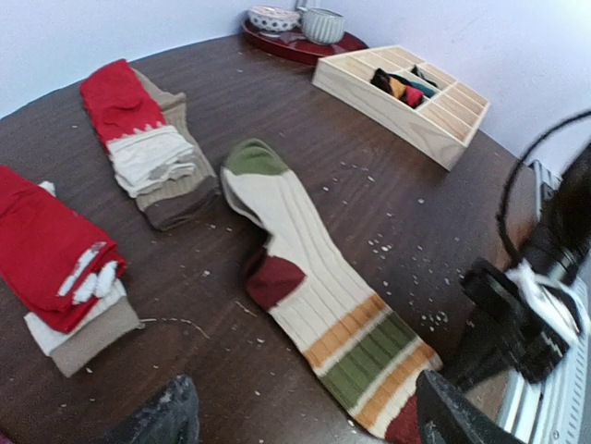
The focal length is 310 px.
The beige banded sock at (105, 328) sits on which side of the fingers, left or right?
left
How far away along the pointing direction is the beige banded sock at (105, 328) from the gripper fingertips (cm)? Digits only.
7.1
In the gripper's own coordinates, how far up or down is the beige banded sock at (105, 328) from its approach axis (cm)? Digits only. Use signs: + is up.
-5.3
